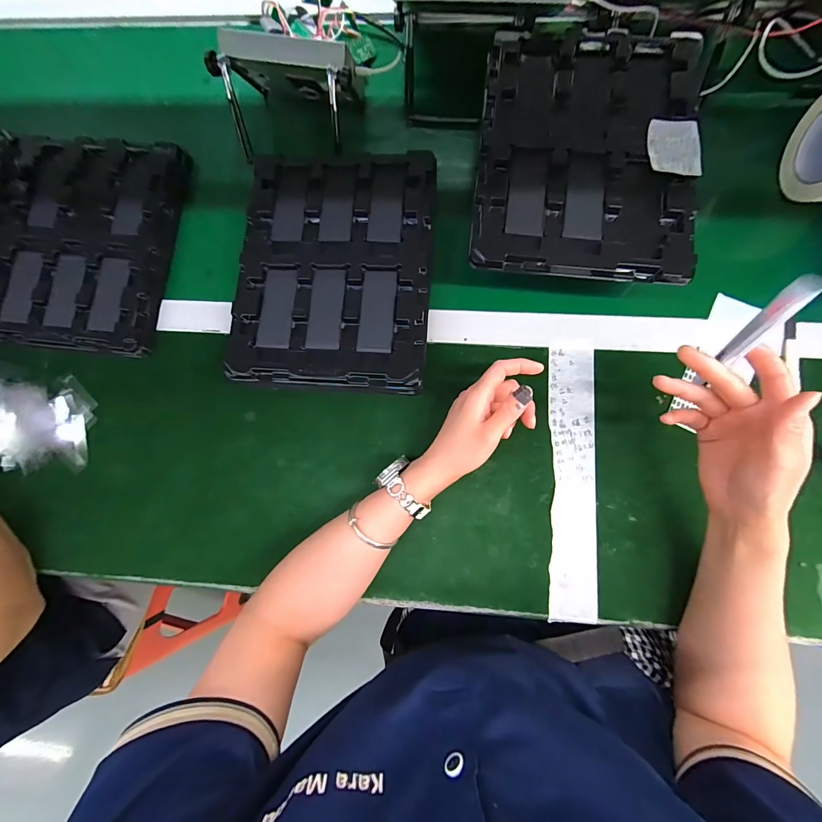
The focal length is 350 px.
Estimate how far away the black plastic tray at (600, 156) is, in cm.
36.7
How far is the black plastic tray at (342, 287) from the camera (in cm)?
41.3
